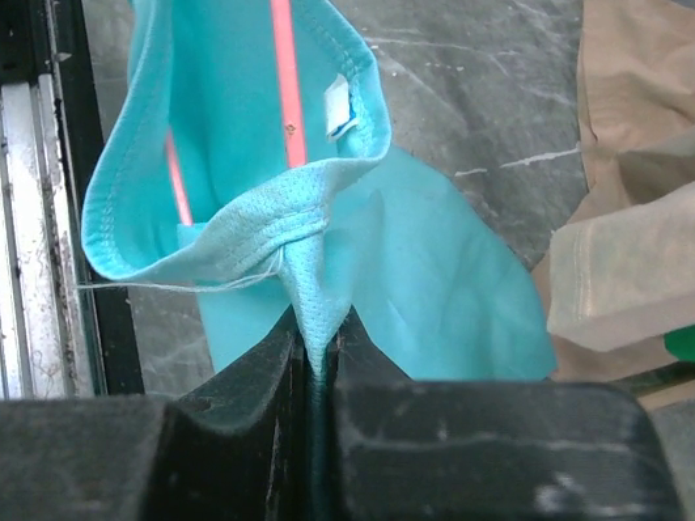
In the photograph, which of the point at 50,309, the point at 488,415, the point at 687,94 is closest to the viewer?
the point at 488,415

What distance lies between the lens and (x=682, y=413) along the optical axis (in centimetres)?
43.7

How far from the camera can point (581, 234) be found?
233 millimetres

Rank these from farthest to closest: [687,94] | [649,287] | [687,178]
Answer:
[687,94] → [687,178] → [649,287]

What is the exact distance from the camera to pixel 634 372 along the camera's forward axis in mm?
422

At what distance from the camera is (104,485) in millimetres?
32

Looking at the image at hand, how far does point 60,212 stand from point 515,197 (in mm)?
383

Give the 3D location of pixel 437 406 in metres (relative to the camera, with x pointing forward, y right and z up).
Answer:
(0.038, 0.007, -0.011)

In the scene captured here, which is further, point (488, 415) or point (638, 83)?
point (638, 83)

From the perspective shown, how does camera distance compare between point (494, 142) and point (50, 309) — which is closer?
point (50, 309)

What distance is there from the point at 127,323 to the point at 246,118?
276mm

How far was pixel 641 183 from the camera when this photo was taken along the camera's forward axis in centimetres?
43.6

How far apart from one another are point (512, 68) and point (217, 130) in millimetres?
375

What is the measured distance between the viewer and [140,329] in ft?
1.302

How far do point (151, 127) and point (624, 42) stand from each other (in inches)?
17.65

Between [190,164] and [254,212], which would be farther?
[190,164]

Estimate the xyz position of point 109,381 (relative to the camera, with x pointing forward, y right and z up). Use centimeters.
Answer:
(40.0, -18.6, -9.4)

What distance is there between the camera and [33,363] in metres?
0.383

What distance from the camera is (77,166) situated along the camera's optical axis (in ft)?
1.385

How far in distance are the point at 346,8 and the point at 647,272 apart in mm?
388

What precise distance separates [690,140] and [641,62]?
182 mm

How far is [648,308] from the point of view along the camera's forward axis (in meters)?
0.190

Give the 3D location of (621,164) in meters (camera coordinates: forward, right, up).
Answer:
(0.448, 0.240, 0.085)
